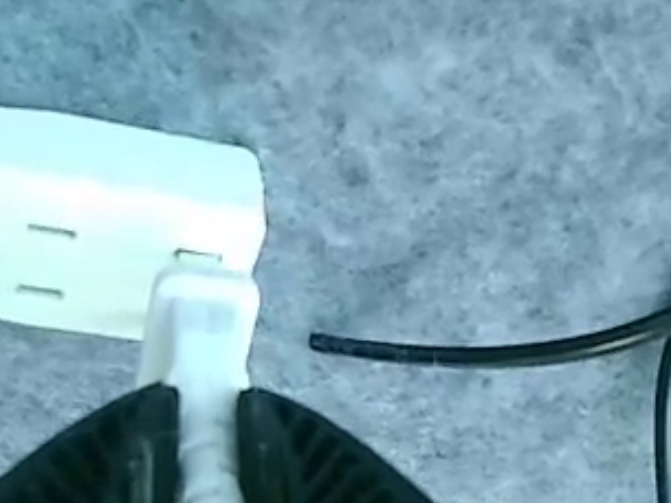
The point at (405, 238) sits fifteen centimetres from the camera.
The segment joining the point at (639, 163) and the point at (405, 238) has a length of three centimetres.
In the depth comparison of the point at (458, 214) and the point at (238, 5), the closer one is the point at (238, 5).
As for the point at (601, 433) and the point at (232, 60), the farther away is the point at (601, 433).
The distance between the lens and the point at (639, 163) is fourteen centimetres.
